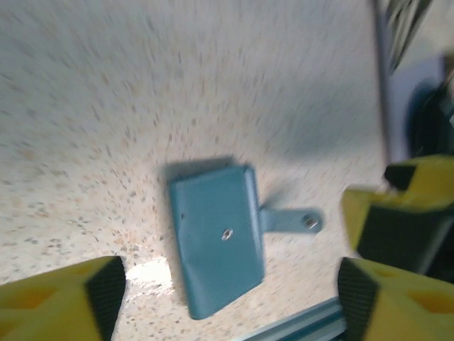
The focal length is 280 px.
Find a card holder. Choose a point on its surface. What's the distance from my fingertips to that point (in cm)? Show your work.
Where the fingertips would meet: pixel (230, 271), depth ≈ 9.3 cm
Card holder: pixel (221, 223), depth ≈ 21.4 cm
Ahead = object depth - fingertip depth = 21.4 - 9.3 = 12.1 cm
Right of the fingertips ≈ -0.5 cm
Down from the fingertips ≈ 0.7 cm
Straight-line distance = sqrt(ahead^2 + right^2 + down^2) = sqrt(12.1^2 + (-0.5)^2 + 0.7^2) = 12.1 cm
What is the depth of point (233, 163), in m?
0.236
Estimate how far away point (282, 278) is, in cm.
27.4
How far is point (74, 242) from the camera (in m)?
0.174
